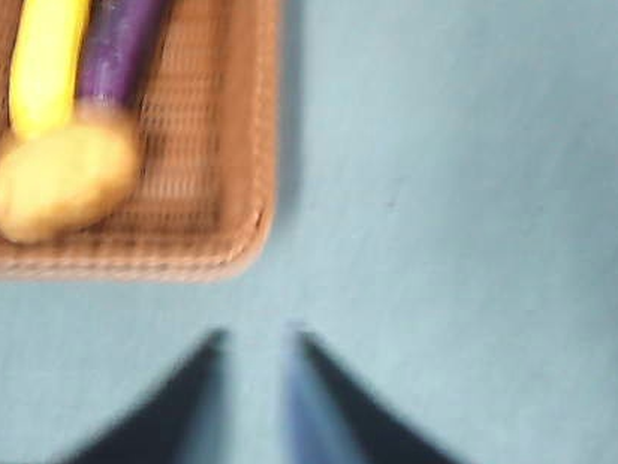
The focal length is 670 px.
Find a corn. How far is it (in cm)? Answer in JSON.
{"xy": [50, 33], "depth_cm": 42.8}
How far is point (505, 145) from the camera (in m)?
0.47
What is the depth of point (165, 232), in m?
0.44
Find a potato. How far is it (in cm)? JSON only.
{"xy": [63, 183], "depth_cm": 38.5}
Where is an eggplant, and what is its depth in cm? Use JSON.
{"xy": [138, 5], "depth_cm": 43.6}
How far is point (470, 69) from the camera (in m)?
0.49
